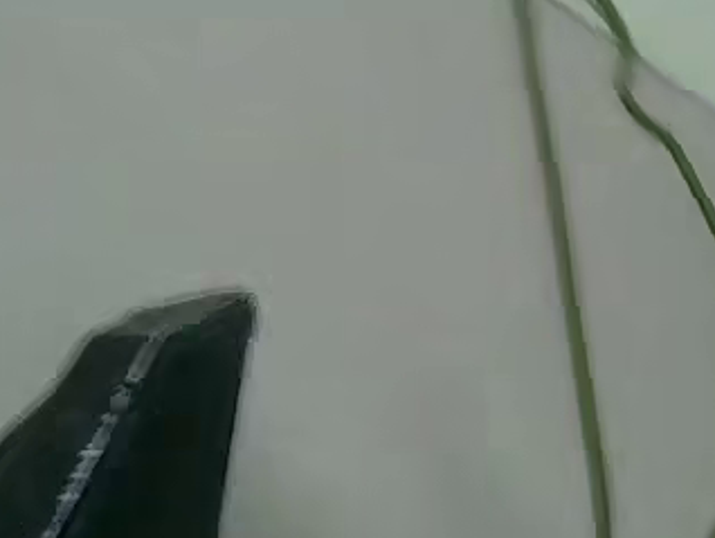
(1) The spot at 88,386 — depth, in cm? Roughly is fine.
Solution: 7cm
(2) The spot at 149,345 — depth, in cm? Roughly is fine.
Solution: 8cm
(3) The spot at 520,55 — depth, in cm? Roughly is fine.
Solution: 30cm
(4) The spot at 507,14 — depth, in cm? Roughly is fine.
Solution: 30cm
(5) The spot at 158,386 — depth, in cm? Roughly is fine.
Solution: 7cm
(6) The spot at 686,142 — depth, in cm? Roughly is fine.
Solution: 31cm
